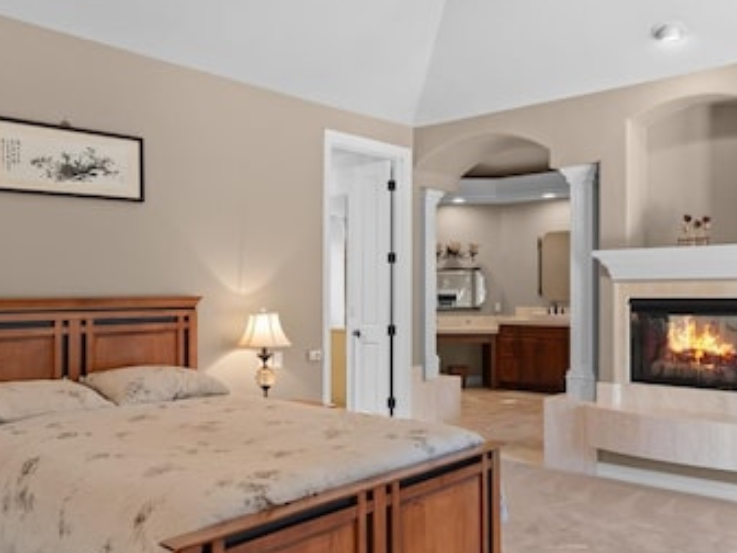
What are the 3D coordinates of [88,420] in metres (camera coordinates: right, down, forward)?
(-1.24, 0.64, 3.16)

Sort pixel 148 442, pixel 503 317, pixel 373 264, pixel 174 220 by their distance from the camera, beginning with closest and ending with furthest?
pixel 148 442
pixel 174 220
pixel 373 264
pixel 503 317

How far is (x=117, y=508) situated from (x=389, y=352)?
430 cm

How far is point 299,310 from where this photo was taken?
17.5 ft

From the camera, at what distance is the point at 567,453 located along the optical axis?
5.39 meters

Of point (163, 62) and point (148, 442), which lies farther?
point (163, 62)

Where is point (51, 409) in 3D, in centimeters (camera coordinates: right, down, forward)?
(-146, 61, 329)

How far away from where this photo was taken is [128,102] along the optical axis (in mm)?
4293

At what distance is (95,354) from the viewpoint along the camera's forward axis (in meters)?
3.98

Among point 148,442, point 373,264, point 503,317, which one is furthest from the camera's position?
point 503,317

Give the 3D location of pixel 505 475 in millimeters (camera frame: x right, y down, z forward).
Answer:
(967, 1413, 5201)

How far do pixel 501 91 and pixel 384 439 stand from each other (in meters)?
3.70

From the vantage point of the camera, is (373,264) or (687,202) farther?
(373,264)

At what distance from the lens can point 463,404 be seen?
8236mm

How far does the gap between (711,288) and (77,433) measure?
395 cm

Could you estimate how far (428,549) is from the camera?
277cm

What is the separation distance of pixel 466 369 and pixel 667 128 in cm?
511

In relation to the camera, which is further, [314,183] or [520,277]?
[520,277]

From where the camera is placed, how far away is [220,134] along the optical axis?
4.81m

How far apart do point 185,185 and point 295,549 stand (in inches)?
115

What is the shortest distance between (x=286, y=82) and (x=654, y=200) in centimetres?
282

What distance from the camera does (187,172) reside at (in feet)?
15.1

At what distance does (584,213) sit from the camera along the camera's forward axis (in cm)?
557
